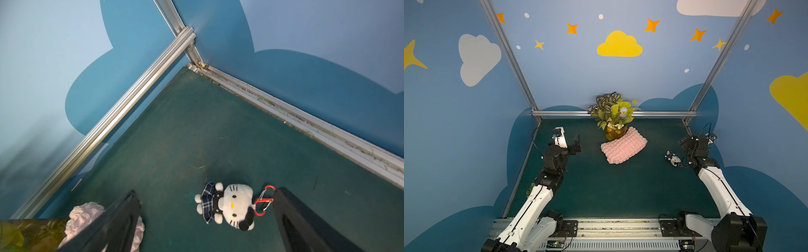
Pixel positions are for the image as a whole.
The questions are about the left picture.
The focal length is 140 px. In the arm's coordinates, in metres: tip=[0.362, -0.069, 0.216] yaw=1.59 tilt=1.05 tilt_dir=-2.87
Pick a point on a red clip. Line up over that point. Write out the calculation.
Red clip: at (264, 199)
Where the gripper would land: (249, 205)
Error right in the image ~ 0.024 m
Error up in the image ~ 0.009 m
Image right, in the arm's axes = (cos(yaw), sin(yaw)) = (cos(1.59), sin(1.59)) = (-0.019, 1.000)
Image up, in the arm's axes = (-sin(yaw), cos(yaw)) = (-1.000, -0.019)
Move = error right * image right + error up * image up = 0.024 * (-0.019, 1.000) + 0.009 * (-1.000, -0.019) = (-0.009, 0.024) m
New position = tip + move = (0.362, -0.069) + (-0.009, 0.024) = (0.353, -0.045) m
Distance to move = sqrt((-0.009)**2 + 0.024**2) = 0.026 m
Lined up already (within 0.02 m)? 0.026 >= 0.02, so no
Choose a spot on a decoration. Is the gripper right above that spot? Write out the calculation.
Decoration: at (232, 205)
Where the gripper would land: (249, 205)
Error right in the image ~ -0.026 m
Error up in the image ~ -0.001 m
Image right, in the arm's axes = (cos(yaw), sin(yaw)) = (cos(1.59), sin(1.59)) = (-0.019, 1.000)
Image up, in the arm's axes = (-sin(yaw), cos(yaw)) = (-1.000, -0.019)
Move = error right * image right + error up * image up = -0.026 * (-0.019, 1.000) + (-0.001) * (-1.000, -0.019) = (0.001, -0.026) m
New position = tip + move = (0.362, -0.069) + (0.001, -0.026) = (0.363, -0.095) m
Distance to move = sqrt(0.001**2 + (-0.026)**2) = 0.026 m
Lined up (within 0.02 m)? 0.026 >= 0.02, so no
